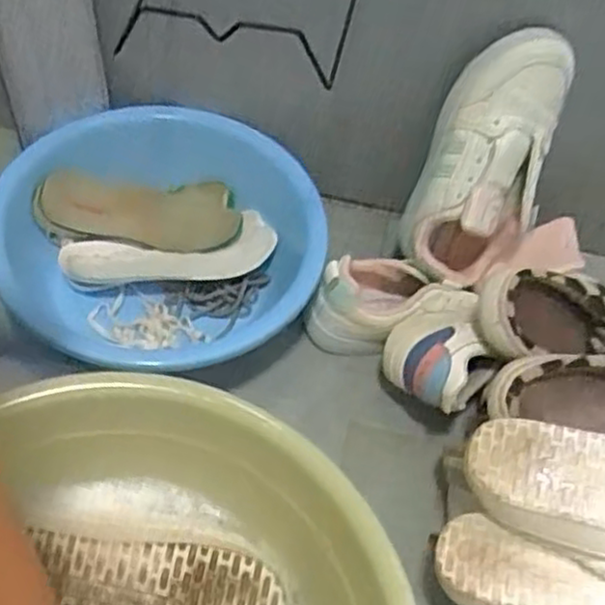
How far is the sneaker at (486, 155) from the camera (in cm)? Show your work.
Edges: (539, 26), (444, 281)
True span across the view ≈ 25.6 cm
Span in the image = √((539 − 444)² + (281 − 26)²) = 272 px
Focal length ≈ 740 px
Distance = focal length × true span / span in the image = 740 × 25.6 / 272 = 69.6 cm
